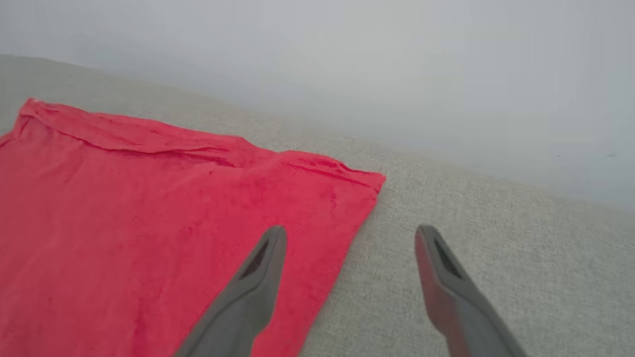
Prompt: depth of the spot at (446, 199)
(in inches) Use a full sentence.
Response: The estimated depth of the spot at (446, 199) from the camera is 10.3 inches.

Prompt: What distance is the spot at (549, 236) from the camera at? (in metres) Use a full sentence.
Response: Looking through the camera, the spot at (549, 236) is about 0.237 metres away.

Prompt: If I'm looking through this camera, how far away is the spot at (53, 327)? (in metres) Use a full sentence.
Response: Measured from the camera, the spot at (53, 327) is 0.202 metres away.

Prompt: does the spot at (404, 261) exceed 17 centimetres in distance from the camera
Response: yes

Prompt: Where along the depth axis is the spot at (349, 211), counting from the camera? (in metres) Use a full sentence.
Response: Relative to the camera, the spot at (349, 211) sits at a depth of 0.249 metres.

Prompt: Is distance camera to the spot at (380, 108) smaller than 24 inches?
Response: yes

